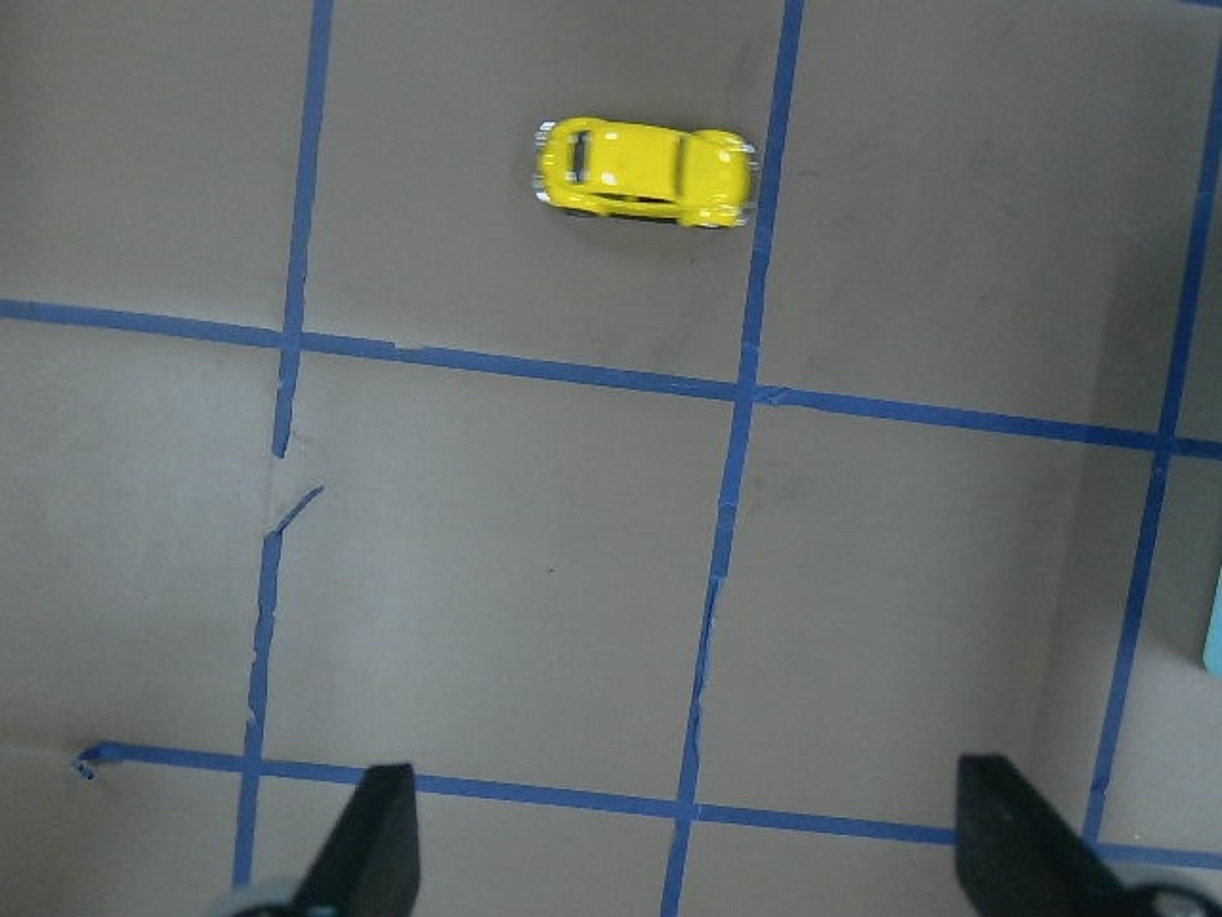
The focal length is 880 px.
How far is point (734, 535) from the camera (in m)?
0.49
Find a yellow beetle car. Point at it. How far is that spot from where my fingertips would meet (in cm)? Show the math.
Where the fingertips would meet: pixel (682, 784), depth ≈ 16.0 cm
Yellow beetle car: pixel (600, 167), depth ≈ 44.4 cm
Forward = object depth − fingertip depth = 44.4 − 16.0 = 28.4 cm
Right of the fingertips ≈ -2.2 cm
Down from the fingertips ≈ -20.4 cm
Straight-line distance = √(forward² + right² + down²) = √(28.4² + (-2.2)² + (-20.4)²) = 35.0 cm
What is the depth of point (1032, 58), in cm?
47.2
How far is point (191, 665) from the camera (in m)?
0.49
